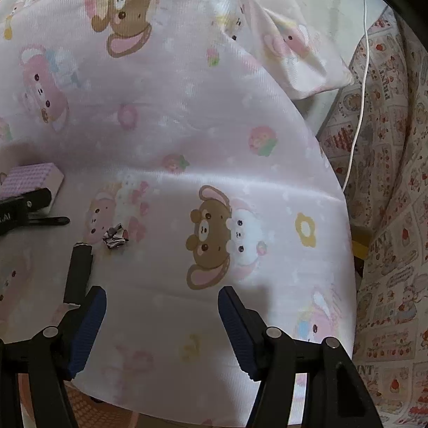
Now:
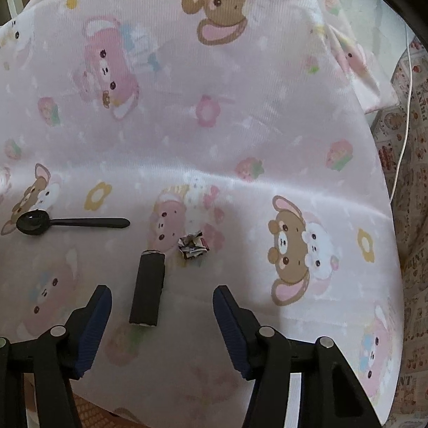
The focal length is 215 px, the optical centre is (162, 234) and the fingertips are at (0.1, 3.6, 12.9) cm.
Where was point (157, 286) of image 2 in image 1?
[85, 272]
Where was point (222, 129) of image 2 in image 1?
[142, 130]
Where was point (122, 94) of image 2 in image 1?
[56, 110]
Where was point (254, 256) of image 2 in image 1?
[173, 244]
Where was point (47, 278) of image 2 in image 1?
[8, 271]
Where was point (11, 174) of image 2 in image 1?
out of view
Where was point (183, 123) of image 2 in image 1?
[109, 129]
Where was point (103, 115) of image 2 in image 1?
[45, 129]
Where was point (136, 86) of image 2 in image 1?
[65, 102]
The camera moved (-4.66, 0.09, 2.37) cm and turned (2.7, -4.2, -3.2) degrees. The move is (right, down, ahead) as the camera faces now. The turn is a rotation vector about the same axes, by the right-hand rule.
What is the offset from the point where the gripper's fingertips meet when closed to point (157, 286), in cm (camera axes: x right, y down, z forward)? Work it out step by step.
Same point in image 1: (85, 272)
Lens distortion: too large to triangulate
Depth ≈ 13.4 cm
Right of the camera = (x - centre x) · depth / focal length = (157 - 162) · 13.4 / 215 = -0.3 cm
Down from the camera = (y - centre y) · depth / focal length = (286 - 234) · 13.4 / 215 = 3.2 cm
From the fingertips = (right, down, depth) - fingertips = (-0.3, 3.2, 13.4) - (0.1, 3.6, 12.9) = (-0.4, -0.4, 0.5) cm
Is that point where the fingertips would close? maybe
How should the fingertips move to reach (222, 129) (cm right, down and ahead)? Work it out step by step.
Same point in image 1: (142, 130)
Lens distortion: too large to triangulate
Depth ≈ 15.0 cm
Right of the camera ≈ 4.7 cm
Down from the camera ≈ -8.2 cm
From the fingertips = (right, down, depth) - fingertips = (4.7, -8.2, 15.0) - (0.1, 3.6, 12.9) = (4.6, -11.8, 2.1) cm
Is that point where the fingertips would close? no
